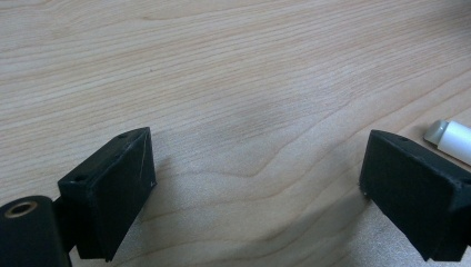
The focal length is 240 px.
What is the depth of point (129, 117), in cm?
11.1
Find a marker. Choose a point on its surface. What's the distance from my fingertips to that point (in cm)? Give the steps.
Where the fingertips would meet: pixel (257, 147), depth: about 11.2 cm
Marker: pixel (451, 136), depth: about 9.6 cm
Ahead = object depth - fingertip depth = 9.6 - 11.2 = -1.6 cm
Right of the fingertips: about 7.6 cm
Down from the fingertips: about -0.5 cm
Straight-line distance = sqrt(ahead^2 + right^2 + down^2) = sqrt((-1.6)^2 + 7.6^2 + (-0.5)^2) = 7.8 cm
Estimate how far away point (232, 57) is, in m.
0.13
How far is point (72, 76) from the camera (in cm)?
12.1
